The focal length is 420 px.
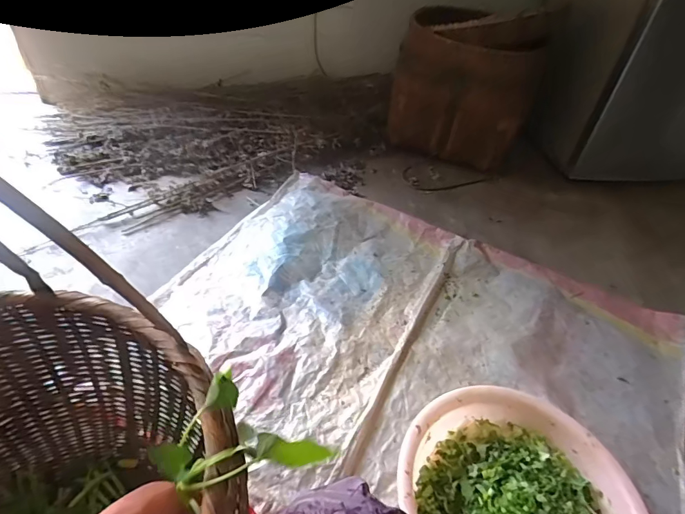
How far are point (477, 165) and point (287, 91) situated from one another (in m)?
0.75

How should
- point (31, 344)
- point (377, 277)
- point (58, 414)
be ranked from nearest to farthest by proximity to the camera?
1. point (31, 344)
2. point (58, 414)
3. point (377, 277)

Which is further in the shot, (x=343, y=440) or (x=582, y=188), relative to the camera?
(x=582, y=188)

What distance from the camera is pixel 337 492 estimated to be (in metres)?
0.31

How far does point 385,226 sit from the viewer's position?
3.972 feet

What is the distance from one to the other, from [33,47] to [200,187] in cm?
92.6

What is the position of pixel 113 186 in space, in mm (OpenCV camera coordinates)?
(-698, -214, 1256)

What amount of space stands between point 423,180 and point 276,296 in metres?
0.76

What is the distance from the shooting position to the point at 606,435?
83.4 cm

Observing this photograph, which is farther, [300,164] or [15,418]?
[300,164]

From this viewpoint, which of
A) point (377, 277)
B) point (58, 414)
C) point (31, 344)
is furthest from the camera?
point (377, 277)

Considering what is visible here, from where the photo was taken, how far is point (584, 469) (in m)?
0.70

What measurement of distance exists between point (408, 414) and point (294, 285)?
403 millimetres

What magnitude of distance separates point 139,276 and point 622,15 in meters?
1.50

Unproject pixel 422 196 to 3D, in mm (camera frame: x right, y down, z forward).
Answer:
(262, -199, 1371)

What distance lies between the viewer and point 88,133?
137.9 centimetres

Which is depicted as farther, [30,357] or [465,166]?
[465,166]

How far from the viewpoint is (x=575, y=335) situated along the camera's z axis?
99.0 cm

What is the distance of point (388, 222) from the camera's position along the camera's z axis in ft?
4.00

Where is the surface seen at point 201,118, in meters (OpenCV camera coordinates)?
(-0.499, -0.487, 1.467)

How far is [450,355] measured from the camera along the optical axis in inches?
36.13

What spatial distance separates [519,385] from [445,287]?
29.1 centimetres

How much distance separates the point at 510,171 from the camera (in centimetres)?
149.2
